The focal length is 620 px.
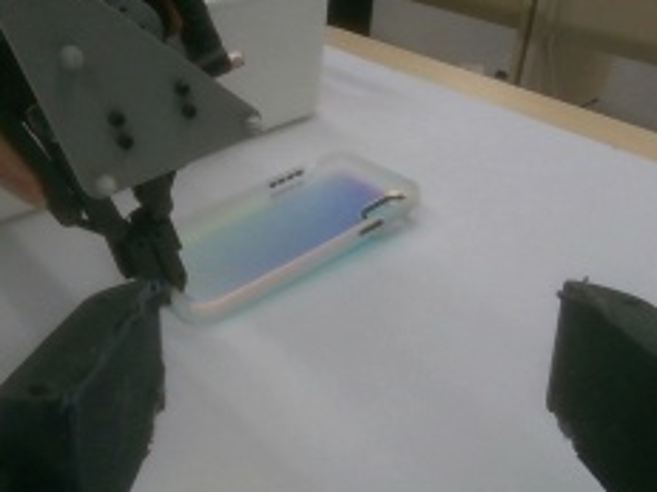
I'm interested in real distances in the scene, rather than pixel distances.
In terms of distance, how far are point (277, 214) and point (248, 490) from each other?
0.567ft

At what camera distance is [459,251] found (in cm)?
32.4

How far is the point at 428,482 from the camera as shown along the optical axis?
21.3 centimetres

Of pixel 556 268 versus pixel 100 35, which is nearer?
pixel 100 35

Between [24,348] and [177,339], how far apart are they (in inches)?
2.60

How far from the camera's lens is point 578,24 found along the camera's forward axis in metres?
1.65

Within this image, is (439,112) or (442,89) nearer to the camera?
(439,112)

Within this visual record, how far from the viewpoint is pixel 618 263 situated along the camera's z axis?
1.047ft

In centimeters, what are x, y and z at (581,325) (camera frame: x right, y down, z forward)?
(3.7, 1.2, 9.2)

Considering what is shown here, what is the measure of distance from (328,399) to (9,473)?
0.18 meters

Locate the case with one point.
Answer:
(300, 231)

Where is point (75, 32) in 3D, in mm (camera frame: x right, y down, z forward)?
(-64, -54, 156)

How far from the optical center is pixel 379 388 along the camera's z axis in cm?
24.7

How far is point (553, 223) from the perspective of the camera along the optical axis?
0.35 meters

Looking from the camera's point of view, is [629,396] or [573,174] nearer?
[629,396]

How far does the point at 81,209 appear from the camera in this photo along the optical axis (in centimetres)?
22.9

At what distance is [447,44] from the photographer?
90.53 inches

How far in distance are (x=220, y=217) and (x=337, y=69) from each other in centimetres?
23.8
